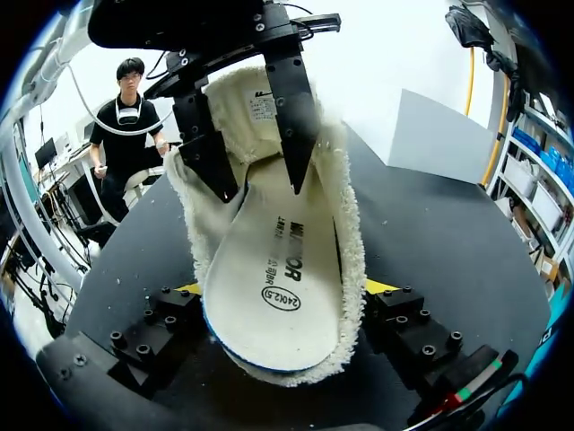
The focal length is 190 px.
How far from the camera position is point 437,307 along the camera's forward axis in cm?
10.1

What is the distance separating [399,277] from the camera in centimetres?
12.9

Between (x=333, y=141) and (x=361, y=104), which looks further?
(x=361, y=104)

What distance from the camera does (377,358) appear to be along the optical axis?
0.269 feet

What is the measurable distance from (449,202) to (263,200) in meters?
0.281

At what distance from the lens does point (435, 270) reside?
0.129 metres

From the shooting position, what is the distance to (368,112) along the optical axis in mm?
362

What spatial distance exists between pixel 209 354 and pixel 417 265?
0.176 m

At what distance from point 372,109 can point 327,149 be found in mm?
343

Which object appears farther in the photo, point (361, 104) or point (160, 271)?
point (361, 104)

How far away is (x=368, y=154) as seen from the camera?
1.072 feet

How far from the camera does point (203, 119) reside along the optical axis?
104mm

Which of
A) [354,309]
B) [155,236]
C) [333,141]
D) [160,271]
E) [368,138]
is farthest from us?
[368,138]

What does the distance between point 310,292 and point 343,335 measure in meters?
0.026

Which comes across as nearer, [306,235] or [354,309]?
[354,309]

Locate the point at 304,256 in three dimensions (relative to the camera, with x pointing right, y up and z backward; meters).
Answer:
(0.009, -0.023, -0.100)

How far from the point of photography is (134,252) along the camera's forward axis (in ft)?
0.456

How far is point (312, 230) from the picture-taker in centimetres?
11.5

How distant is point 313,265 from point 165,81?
147mm

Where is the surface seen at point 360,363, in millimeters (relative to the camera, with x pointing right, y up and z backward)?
(44, -91, -81)

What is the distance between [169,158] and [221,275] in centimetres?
8.3

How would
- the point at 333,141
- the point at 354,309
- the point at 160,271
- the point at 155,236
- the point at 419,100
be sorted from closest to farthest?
the point at 354,309
the point at 333,141
the point at 160,271
the point at 155,236
the point at 419,100

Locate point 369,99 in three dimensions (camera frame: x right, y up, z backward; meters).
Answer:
(0.182, 0.257, -0.343)
